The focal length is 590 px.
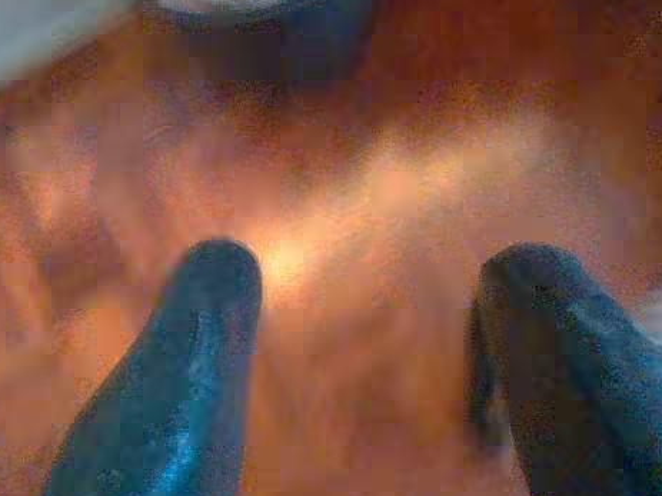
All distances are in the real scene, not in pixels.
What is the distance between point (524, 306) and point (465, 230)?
1.947 feet

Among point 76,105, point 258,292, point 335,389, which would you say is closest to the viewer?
point 258,292

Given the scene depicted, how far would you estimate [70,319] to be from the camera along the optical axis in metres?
0.69

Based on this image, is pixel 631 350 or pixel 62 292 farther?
pixel 62 292

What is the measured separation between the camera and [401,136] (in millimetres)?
694

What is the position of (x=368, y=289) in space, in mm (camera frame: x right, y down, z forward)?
(40, 48, 661)

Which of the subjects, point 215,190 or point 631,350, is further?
point 215,190

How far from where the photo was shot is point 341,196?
2.222 feet

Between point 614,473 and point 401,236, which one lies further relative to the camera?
point 401,236

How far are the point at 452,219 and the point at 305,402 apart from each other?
26.7cm

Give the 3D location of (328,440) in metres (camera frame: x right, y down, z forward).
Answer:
(-0.005, 0.212, 0.635)

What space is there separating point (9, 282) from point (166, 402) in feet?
2.46

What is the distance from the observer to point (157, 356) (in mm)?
66

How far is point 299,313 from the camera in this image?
659mm

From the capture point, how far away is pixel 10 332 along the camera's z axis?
69.4 centimetres

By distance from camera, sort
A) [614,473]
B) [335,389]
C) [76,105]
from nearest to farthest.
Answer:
1. [614,473]
2. [335,389]
3. [76,105]

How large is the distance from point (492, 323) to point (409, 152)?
594mm

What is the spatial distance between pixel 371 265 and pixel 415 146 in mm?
152

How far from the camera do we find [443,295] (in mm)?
654

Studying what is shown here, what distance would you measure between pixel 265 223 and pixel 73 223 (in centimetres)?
24.5

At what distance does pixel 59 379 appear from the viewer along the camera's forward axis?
0.68 meters

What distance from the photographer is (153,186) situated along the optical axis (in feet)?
2.35

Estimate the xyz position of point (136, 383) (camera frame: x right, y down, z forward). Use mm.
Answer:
(-22, 15, 63)
